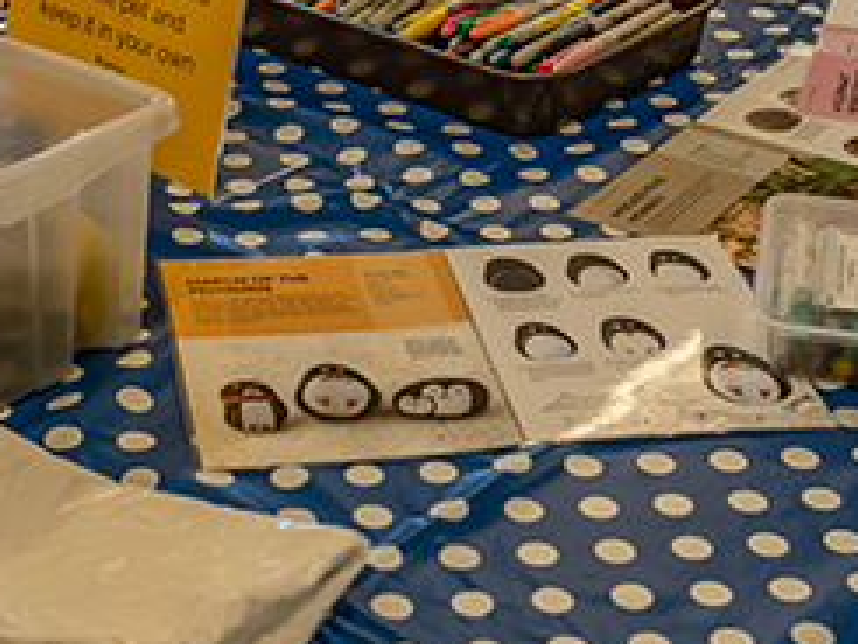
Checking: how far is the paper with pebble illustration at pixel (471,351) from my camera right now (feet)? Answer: 4.2 feet
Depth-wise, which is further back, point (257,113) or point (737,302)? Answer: Point (257,113)
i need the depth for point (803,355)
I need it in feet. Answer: 4.1 feet
